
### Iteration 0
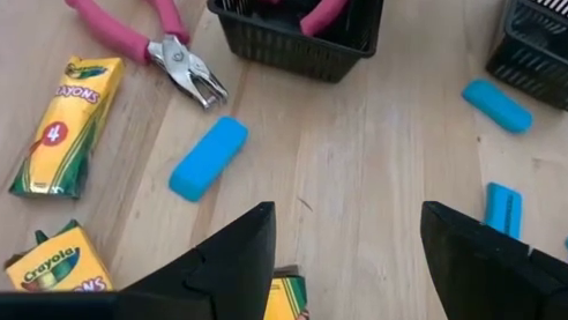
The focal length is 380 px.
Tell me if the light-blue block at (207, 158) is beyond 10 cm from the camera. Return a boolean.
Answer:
true

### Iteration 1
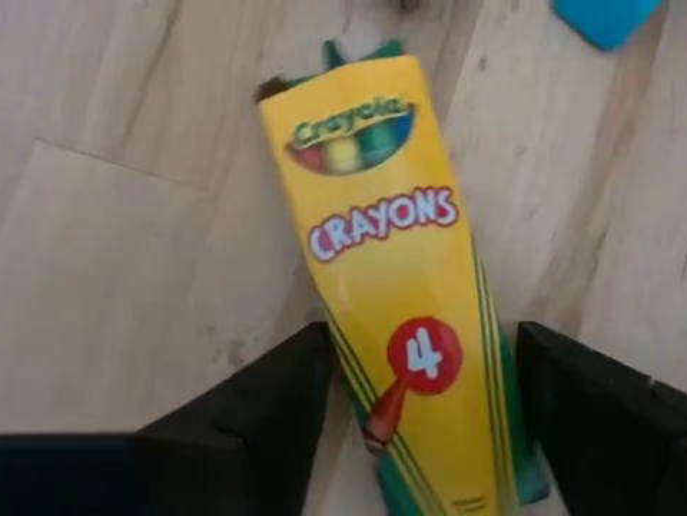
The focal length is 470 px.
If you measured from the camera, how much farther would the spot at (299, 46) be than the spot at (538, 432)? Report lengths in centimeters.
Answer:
2.1 cm
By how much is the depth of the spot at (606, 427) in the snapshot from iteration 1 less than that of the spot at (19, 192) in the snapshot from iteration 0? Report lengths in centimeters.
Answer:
14.9 cm

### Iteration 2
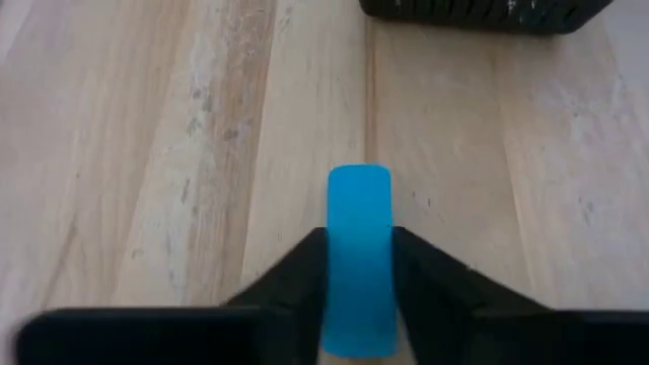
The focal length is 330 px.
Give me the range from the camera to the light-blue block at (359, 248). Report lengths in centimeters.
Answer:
9.5 cm
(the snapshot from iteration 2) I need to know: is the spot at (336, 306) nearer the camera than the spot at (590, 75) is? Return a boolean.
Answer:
true
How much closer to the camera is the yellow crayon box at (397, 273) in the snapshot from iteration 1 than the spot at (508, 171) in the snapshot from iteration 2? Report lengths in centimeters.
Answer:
2.4 cm
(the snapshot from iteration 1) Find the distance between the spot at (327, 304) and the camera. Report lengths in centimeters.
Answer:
9.2 cm
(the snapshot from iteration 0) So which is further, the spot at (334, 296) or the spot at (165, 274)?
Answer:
the spot at (334, 296)
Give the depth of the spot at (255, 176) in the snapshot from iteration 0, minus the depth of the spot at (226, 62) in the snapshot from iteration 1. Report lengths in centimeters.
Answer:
13.9 cm
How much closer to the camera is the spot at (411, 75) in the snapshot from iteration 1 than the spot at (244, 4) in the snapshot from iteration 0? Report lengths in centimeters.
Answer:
19.5 cm
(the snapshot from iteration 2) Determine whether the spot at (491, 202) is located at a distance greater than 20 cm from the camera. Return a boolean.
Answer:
false
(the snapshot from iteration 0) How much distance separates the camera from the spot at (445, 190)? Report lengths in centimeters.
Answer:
26.4 cm
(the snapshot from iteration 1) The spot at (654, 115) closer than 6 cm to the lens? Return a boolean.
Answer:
false
